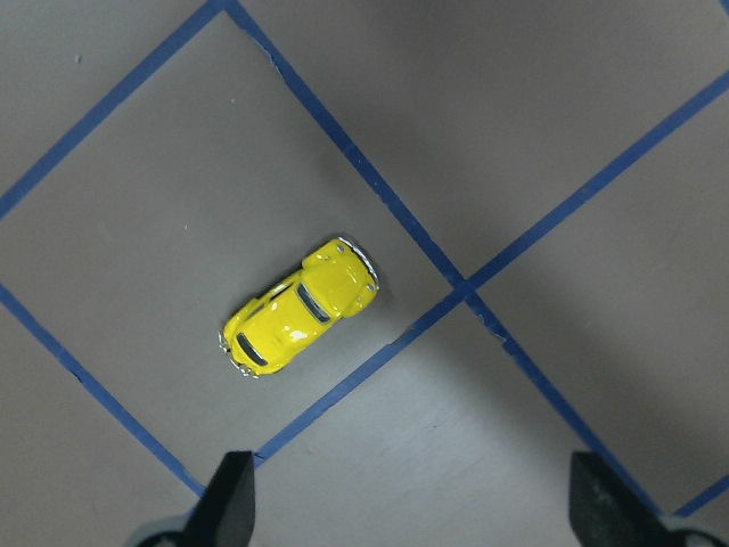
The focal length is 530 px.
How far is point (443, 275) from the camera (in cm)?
35.9
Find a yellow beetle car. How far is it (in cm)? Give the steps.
Location: (335, 284)
Endpoints: (230, 360), (368, 258)
Apparent size = sqrt((368 - 230)^2 + (360 - 258)^2) = 172 px
Physical size ≈ 11.5 cm
Depth = focal length * physical size / apparent size = 530 * 11.5 / 172 = 35.4 cm
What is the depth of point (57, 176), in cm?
34.4
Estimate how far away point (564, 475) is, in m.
0.39
